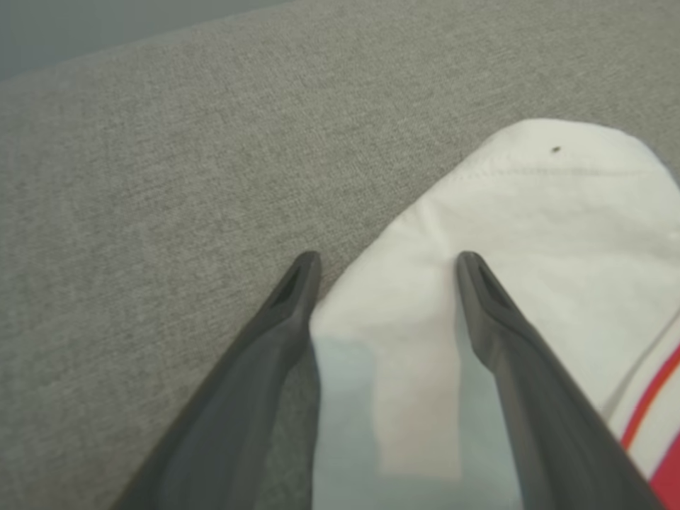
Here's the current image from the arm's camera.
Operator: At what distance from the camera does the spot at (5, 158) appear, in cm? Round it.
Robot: Approx. 13 centimetres
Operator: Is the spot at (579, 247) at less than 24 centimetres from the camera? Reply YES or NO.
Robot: YES
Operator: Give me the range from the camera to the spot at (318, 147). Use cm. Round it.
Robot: Approx. 13 centimetres
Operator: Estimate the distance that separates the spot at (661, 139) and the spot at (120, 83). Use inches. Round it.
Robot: Approx. 9 inches
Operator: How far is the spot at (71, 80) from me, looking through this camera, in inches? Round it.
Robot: Approx. 6 inches
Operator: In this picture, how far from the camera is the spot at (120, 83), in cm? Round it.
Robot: Approx. 14 centimetres
